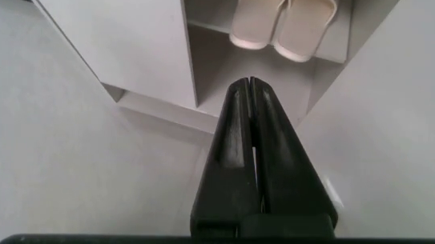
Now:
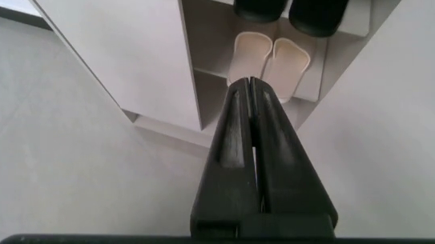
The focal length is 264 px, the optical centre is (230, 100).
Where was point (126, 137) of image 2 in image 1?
[108, 119]
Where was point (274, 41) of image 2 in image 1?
out of view
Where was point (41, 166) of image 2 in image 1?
[6, 153]
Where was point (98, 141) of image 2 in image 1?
[75, 124]
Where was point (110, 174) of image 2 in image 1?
[88, 162]
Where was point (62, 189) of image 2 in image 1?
[30, 179]
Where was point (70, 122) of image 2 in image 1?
[44, 102]
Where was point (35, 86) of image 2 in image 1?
[4, 62]
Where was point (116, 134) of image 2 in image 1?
[97, 116]
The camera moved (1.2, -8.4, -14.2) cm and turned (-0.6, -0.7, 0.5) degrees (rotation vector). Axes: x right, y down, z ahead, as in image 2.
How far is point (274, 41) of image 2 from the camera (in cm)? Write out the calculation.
Match in image 1: out of view, so can't triangulate
Depth by eye ≈ 66.0 cm
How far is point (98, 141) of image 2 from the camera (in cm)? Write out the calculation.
Match in image 1: (75, 124)
Lens distortion: small
Without the rotation = (75, 124) rotated by (0.6, 0.7, -0.5) degrees = (80, 122)
Disparity in y = 122 - 141 = -19 px
Pixels from centre = 122 - 100 = 22 px
Depth = (focal length · move down - pixels from centre · move ahead) / disparity = (264 · (-8.4) - 22 · (-14.2)) / (-19) = (-2217.6 - (-312.4)) / (-19) = -1905.2 / (-19) = 100.3 cm
